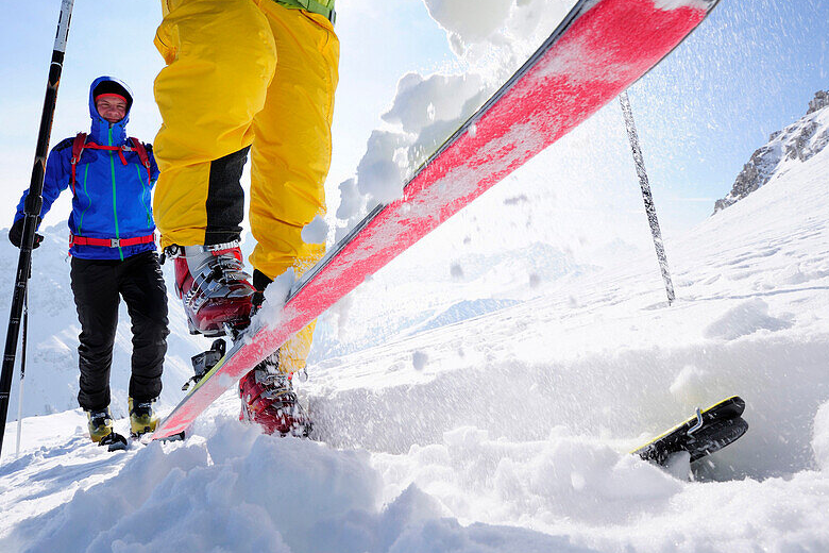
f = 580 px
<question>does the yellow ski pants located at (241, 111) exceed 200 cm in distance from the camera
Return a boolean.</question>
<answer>False</answer>
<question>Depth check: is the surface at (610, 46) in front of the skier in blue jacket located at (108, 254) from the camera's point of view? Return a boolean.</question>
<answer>True</answer>
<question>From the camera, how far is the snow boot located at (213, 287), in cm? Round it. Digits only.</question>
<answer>139</answer>
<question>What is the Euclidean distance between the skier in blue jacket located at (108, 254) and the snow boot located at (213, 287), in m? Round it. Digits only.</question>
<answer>1.44</answer>
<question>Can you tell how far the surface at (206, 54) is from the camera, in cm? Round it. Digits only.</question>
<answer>130</answer>
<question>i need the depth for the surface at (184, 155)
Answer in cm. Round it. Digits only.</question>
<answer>135</answer>
